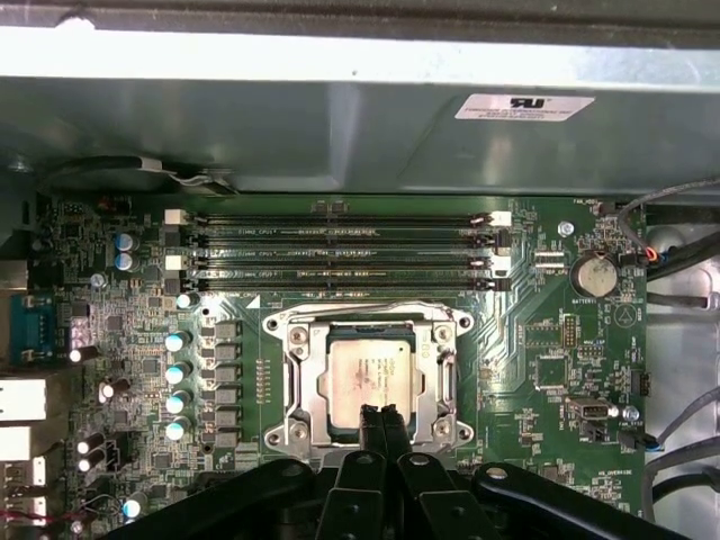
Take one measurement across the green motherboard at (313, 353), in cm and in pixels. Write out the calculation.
Actual span: about 29.4 cm
Edges: (58, 352), (643, 355)
Span in pixels = sqrt((643 - 58)^2 + (355 - 352)^2) = 585 px
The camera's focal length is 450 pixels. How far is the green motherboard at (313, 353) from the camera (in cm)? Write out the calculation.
Depth = focal length * actual span / span in pixels = 450 * 29.4 / 585 = 22.6 cm
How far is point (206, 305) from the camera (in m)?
0.22
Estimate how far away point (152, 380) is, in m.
0.22
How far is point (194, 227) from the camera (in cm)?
20.8
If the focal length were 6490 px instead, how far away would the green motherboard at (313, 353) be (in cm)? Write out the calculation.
Depth = focal length * actual span / span in pixels = 6490 * 29.4 / 585 = 326.2 cm
